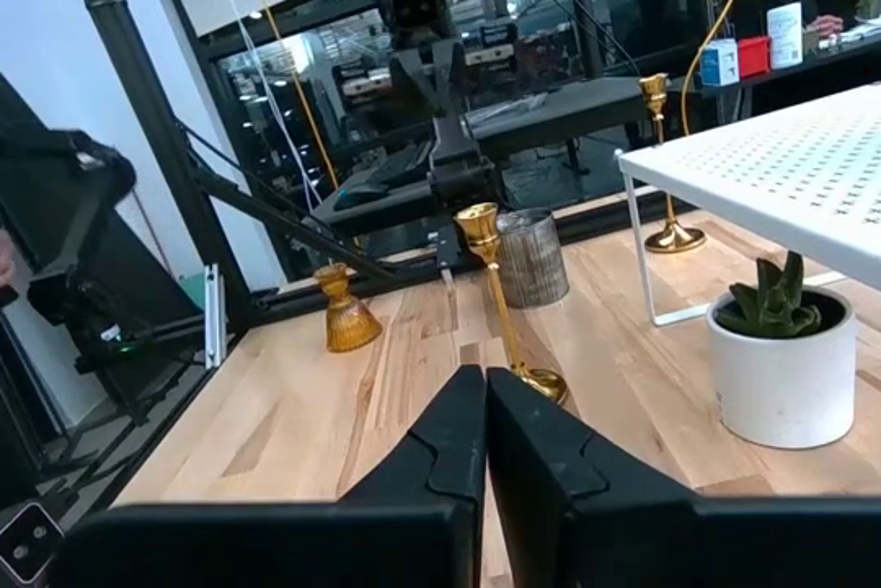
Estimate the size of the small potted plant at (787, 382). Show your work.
Actual size ~ 10.8 cm
Edge pixels: (775, 265), (794, 447)
Size in the image = sqrt((794 - 775)**2 + (447 - 265)**2) = 183 px
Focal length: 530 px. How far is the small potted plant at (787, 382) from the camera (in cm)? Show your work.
Depth = focal length * actual size / size in the image = 530 * 10.8 / 183 = 31.3 cm
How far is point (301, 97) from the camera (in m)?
3.48
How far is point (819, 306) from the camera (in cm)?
31.1
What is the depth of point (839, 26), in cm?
244.8
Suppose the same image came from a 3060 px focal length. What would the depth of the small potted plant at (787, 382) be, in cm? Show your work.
Depth = focal length * actual size / size in the image = 3060 * 10.8 / 183 = 180.6 cm
